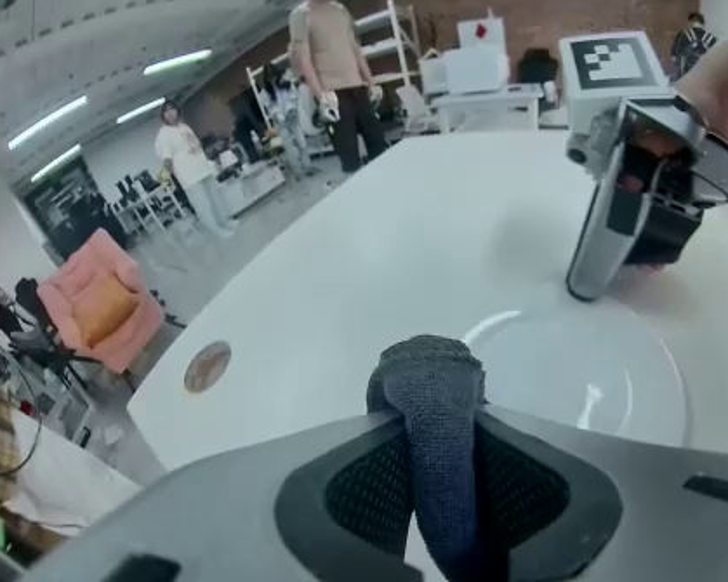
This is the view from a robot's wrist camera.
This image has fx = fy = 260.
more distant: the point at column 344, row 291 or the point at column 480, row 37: the point at column 480, row 37
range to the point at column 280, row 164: 396 cm
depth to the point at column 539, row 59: 223 cm
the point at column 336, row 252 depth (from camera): 35 cm
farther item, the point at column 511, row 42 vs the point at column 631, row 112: the point at column 511, row 42
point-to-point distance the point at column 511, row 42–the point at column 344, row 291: 447 cm
